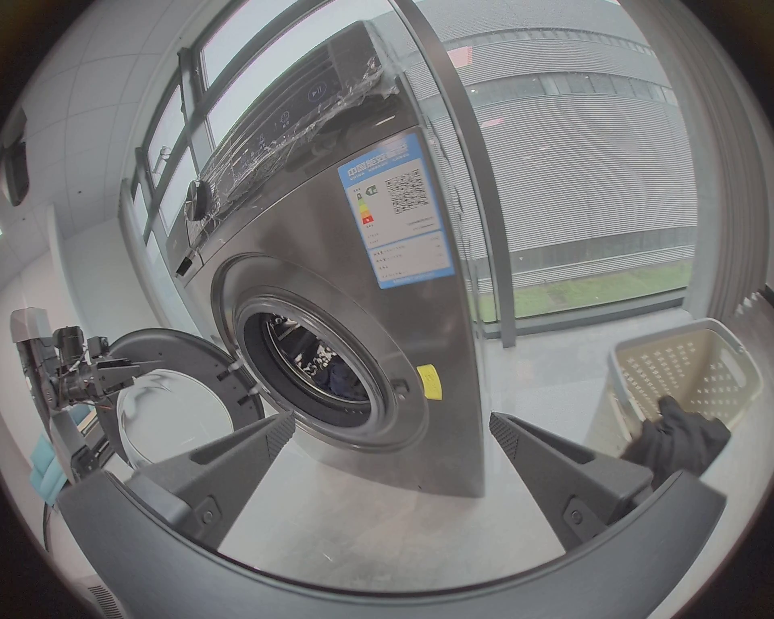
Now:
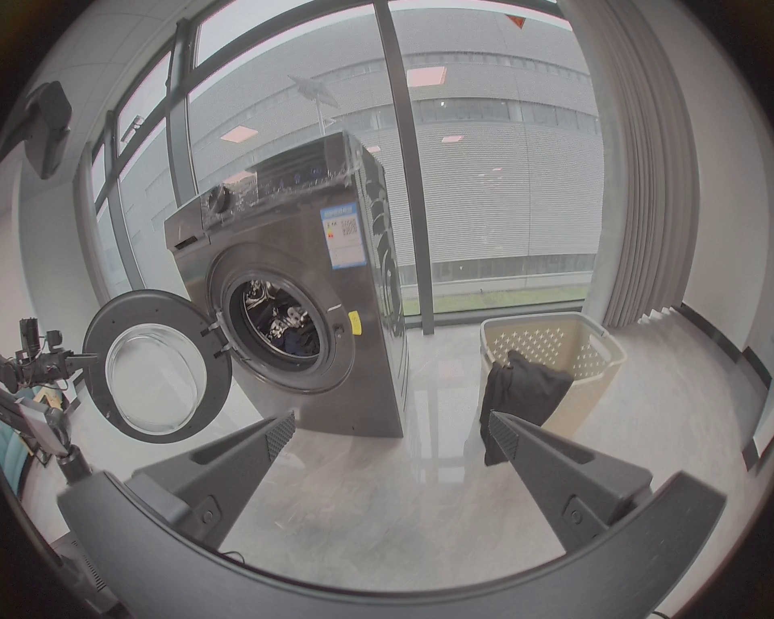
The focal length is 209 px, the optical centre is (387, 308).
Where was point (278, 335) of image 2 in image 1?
[322, 367]
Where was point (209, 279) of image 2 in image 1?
[217, 309]
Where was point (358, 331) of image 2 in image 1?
[434, 394]
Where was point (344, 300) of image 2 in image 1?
[408, 346]
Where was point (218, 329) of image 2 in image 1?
[240, 370]
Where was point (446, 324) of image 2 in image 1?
[529, 332]
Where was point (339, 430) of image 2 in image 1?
[401, 484]
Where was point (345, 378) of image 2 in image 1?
[411, 444]
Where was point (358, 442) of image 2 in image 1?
[425, 498]
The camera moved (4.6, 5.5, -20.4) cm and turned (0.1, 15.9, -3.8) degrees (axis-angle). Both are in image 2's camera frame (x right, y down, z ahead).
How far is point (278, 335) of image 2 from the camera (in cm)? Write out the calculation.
Same point in image 1: (322, 367)
Lens distortion: too large to triangulate
Depth by eye ≈ 69.9 cm
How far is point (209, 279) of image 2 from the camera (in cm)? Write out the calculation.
Same point in image 1: (217, 309)
Lens distortion: too large to triangulate
Depth by eye ≈ 44.7 cm
